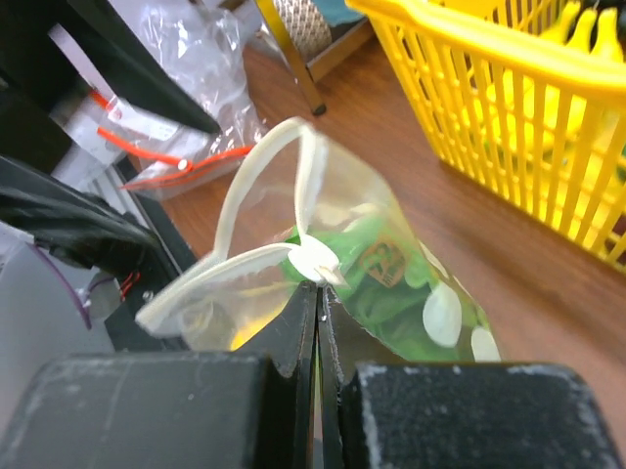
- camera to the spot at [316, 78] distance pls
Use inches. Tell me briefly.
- 21 in or so.
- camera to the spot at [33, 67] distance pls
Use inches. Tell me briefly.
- 8 in or so.
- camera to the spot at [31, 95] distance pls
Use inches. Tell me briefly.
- 8 in or so.
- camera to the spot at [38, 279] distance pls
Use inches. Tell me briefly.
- 26 in or so.
